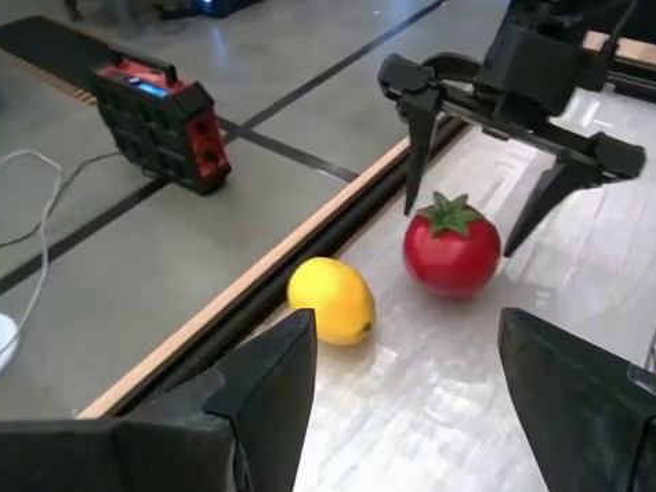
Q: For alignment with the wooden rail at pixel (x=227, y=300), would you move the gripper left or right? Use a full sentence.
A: With respect to the fingers, the wooden rail at pixel (x=227, y=300) is located on the left.
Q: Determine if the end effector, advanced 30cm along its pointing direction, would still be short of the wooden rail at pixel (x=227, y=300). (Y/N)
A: N.
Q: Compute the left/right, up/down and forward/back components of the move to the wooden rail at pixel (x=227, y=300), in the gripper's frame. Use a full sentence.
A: Measured from the fingertips in the tool frame, the wooden rail at pixel (x=227, y=300) lies 11.1cm to the left, 8.7cm down and 19.5cm forward.
